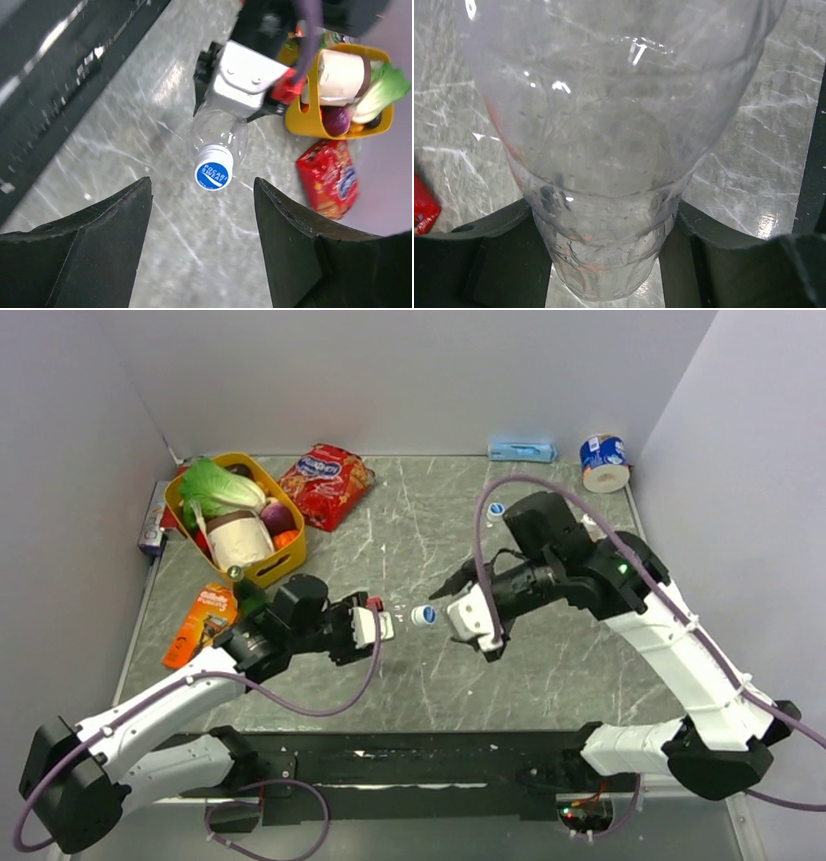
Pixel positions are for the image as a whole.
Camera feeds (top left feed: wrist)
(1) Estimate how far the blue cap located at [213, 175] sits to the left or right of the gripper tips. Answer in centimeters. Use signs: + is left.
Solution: -0.7
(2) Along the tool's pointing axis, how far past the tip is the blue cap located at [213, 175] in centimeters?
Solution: 3.2
